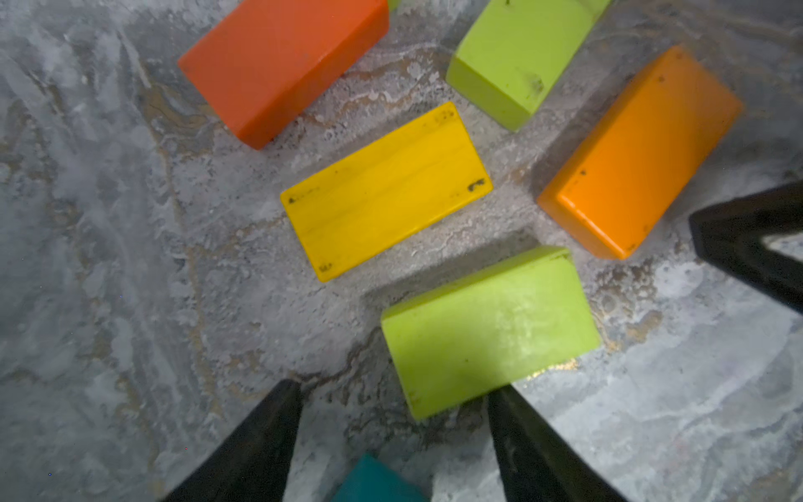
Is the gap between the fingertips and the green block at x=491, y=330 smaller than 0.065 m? Yes
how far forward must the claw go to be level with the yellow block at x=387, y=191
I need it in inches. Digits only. 0.7
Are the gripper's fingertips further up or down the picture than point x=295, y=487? Up
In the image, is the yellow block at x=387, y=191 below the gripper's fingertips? No
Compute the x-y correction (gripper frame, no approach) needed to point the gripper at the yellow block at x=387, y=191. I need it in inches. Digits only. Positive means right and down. (-0.1, -2.4)
